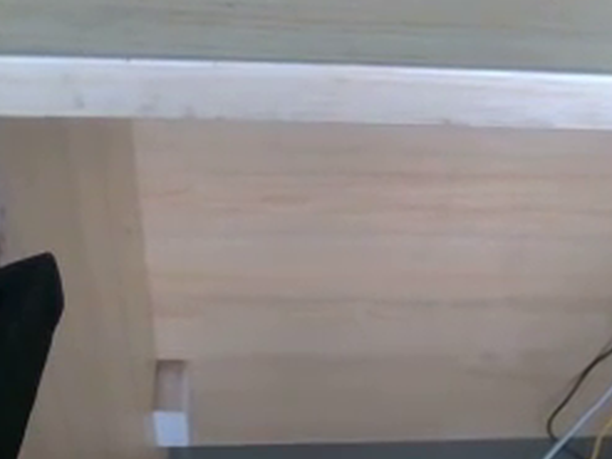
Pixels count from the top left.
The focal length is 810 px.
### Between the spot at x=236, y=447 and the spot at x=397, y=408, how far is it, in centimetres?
roughly 24.3 cm

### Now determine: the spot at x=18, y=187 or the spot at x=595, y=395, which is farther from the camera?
Probably the spot at x=595, y=395.

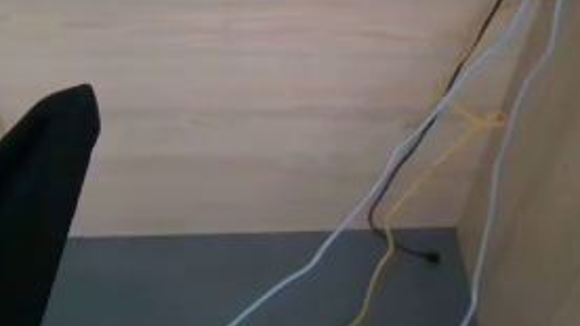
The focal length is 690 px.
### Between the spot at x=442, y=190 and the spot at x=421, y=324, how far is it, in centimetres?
roughly 22.6 cm

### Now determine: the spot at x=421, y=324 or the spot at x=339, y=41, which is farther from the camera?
Probably the spot at x=421, y=324.

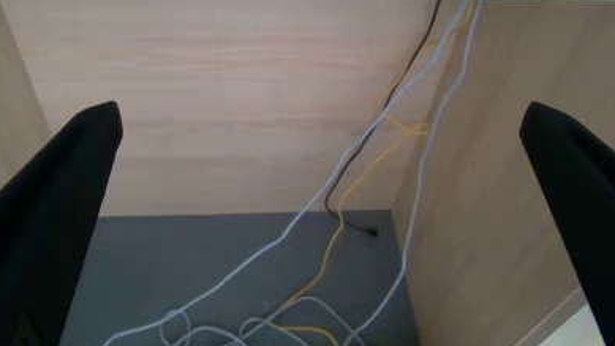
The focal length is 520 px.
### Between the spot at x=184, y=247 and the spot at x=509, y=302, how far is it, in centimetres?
roughly 69.2 cm

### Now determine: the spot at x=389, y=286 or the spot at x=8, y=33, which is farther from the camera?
Probably the spot at x=389, y=286.

